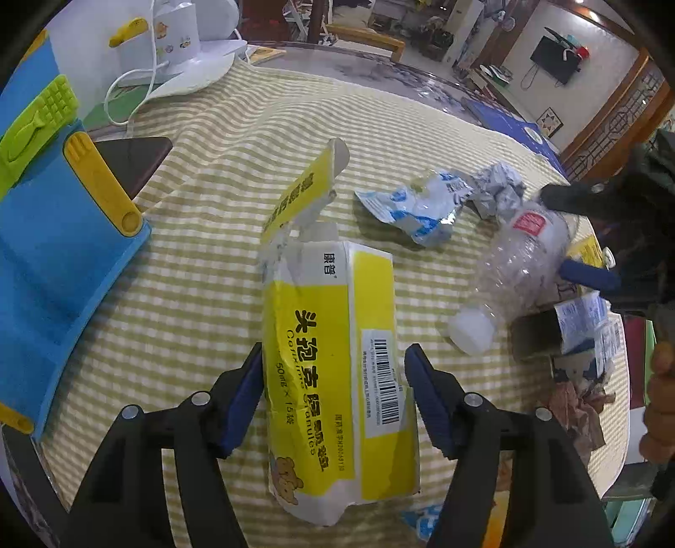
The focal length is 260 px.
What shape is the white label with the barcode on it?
The white barcode label is rectangular.
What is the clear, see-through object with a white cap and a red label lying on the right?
A plastic bottle
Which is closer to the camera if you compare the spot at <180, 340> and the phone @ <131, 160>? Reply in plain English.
In the depth comparison of the spot at <180, 340> and the phone @ <131, 160>, the closer one is the spot at <180, 340>.
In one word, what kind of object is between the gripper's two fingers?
Box
